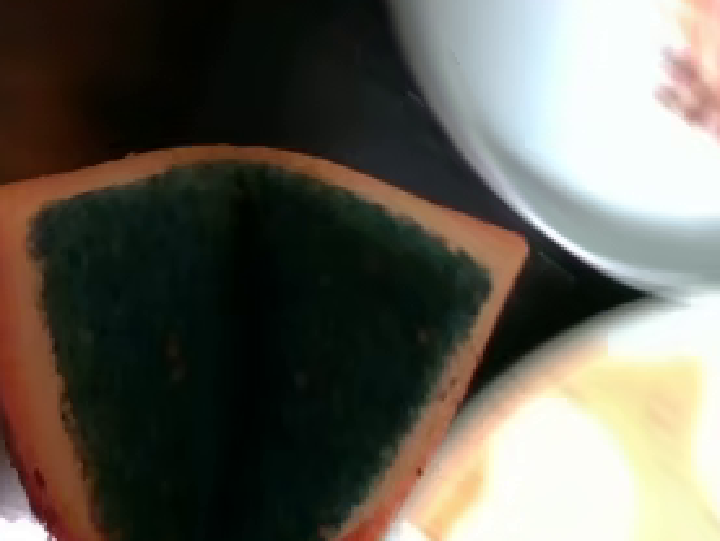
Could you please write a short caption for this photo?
Green and orange sponge beside dishes
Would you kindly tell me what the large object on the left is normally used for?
It is normally used for scrubbing and cleaning dishes or surfaces.
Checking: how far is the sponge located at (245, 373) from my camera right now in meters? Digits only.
0.081
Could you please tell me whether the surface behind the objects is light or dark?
Mostly dark
